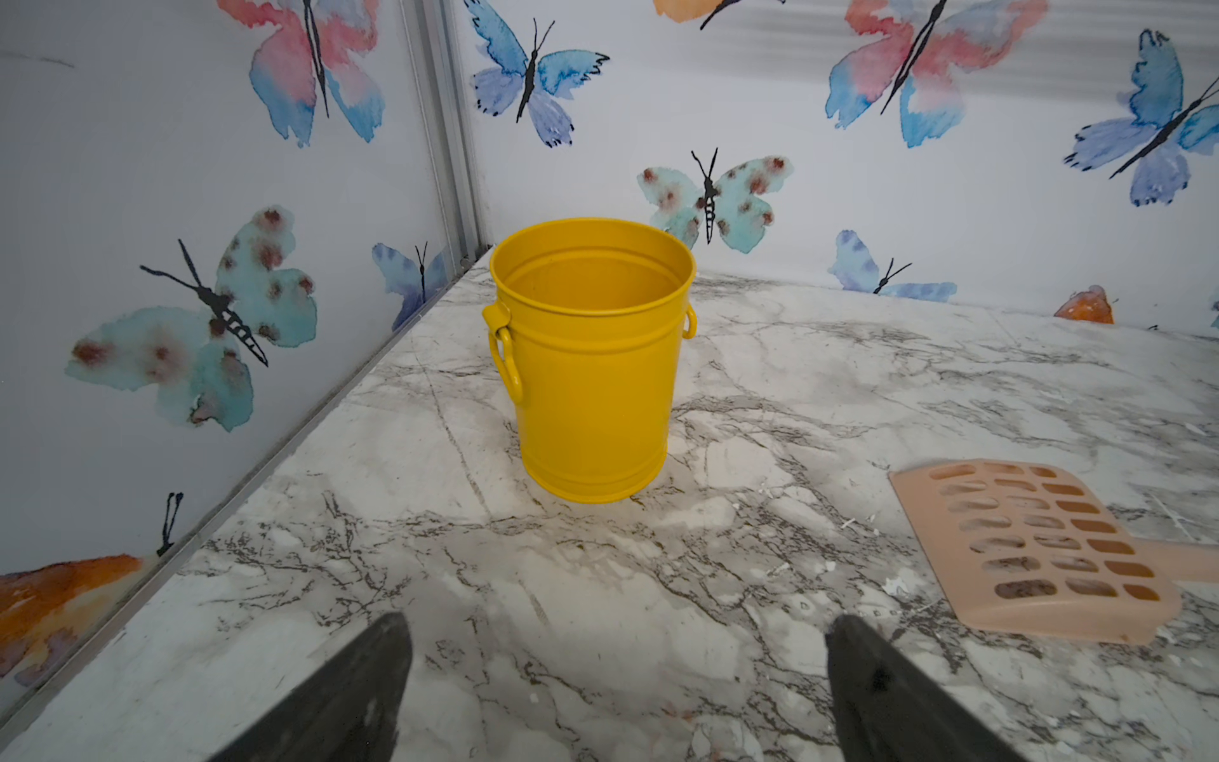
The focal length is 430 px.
**Question:** Do you know how wide the yellow bucket at [586, 319] is?
**Answer:** About 8.6 cm, judging by the image.

**Question:** Give the depth of the yellow bucket at [586, 319] relative to the camera.
**Answer:** The camera is 16.9 cm from the yellow bucket at [586, 319].

